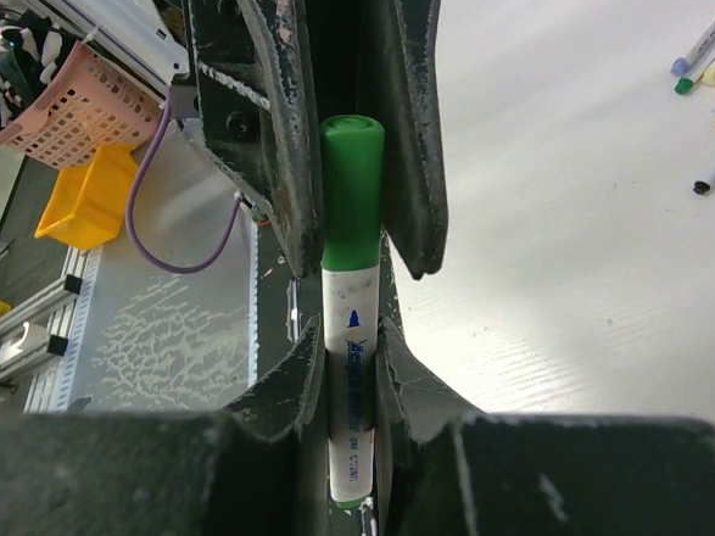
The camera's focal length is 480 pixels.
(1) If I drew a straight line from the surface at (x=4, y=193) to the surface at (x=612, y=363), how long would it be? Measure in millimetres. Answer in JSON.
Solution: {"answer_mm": 5301}
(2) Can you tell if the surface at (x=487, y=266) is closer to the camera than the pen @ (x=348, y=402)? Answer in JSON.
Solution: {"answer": false}
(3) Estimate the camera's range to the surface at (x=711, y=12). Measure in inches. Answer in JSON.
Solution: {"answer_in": 14}
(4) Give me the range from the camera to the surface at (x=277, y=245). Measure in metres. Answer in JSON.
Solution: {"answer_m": 0.53}
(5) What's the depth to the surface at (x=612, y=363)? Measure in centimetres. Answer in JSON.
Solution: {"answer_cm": 30}
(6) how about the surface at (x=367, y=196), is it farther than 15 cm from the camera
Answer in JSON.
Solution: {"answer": false}
